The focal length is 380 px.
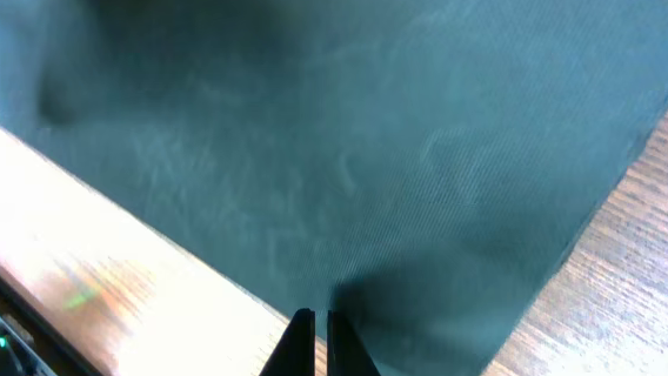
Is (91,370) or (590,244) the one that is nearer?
(590,244)

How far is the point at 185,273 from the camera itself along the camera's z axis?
25.5 centimetres

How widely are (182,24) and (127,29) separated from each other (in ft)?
0.067

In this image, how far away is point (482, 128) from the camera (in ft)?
0.234

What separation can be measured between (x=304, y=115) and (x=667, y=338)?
154 millimetres

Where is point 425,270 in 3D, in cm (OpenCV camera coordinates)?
(1.9, 1.8, 8.3)

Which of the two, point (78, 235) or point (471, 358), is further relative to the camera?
point (78, 235)

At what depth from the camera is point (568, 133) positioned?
0.066 metres

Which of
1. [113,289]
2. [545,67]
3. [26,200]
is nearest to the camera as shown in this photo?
[545,67]

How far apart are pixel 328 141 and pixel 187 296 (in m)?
0.220

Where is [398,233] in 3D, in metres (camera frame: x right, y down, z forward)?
(0.014, 0.010, 0.083)

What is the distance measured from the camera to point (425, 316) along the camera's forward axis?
8.6cm

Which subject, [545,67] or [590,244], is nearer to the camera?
[545,67]

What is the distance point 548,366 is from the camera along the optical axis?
16.1cm

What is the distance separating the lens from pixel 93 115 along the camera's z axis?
0.385ft

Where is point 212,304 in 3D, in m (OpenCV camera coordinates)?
(-0.081, 0.078, 0.251)

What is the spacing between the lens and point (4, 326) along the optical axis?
0.371 meters

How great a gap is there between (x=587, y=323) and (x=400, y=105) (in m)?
0.131

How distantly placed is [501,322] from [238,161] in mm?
71

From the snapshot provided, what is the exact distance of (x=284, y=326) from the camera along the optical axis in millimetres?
227

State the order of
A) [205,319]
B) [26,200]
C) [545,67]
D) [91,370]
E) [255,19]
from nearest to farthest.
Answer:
[545,67]
[255,19]
[205,319]
[26,200]
[91,370]

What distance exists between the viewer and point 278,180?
0.305 feet

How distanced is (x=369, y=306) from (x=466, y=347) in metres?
0.023
